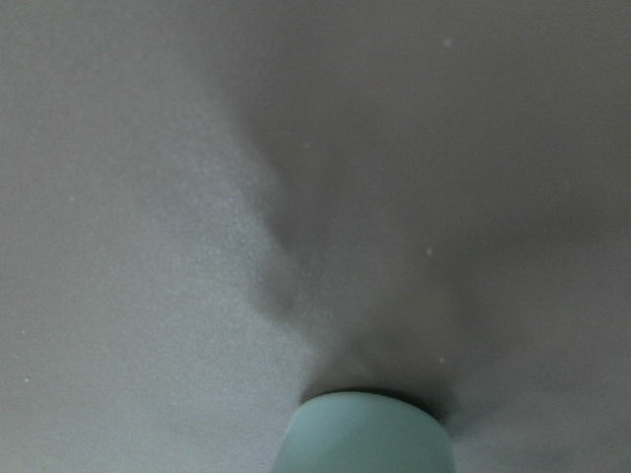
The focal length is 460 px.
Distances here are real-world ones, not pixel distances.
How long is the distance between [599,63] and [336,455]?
11.8cm

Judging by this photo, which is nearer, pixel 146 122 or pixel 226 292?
pixel 146 122

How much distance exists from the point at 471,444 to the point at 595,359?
0.066 metres

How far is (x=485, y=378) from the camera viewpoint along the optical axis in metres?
0.138

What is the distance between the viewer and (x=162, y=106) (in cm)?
9.4

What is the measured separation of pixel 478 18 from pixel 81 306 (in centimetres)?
14.4

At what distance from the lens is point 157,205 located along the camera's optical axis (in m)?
0.114

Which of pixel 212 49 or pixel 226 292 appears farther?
pixel 226 292

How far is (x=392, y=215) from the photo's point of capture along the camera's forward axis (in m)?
0.102

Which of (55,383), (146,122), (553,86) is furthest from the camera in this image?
(55,383)

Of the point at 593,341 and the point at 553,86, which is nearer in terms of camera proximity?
the point at 553,86

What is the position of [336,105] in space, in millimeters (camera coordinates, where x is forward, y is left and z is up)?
(86, -4, 25)

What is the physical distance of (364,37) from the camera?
0.077 m

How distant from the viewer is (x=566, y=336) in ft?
0.390

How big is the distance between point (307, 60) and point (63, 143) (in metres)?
0.062

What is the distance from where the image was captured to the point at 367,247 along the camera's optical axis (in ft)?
0.361

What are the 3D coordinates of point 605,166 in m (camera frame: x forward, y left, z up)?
(0.084, -0.054, 0.014)

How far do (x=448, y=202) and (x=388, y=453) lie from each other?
8.1 cm

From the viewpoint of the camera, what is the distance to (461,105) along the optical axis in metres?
0.082

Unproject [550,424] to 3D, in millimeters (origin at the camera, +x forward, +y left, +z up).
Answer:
(149, -77, -61)

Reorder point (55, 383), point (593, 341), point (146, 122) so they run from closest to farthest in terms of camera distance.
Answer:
point (146, 122), point (593, 341), point (55, 383)

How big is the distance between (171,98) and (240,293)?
6.0cm

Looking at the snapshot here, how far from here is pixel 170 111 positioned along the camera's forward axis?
9.4 cm
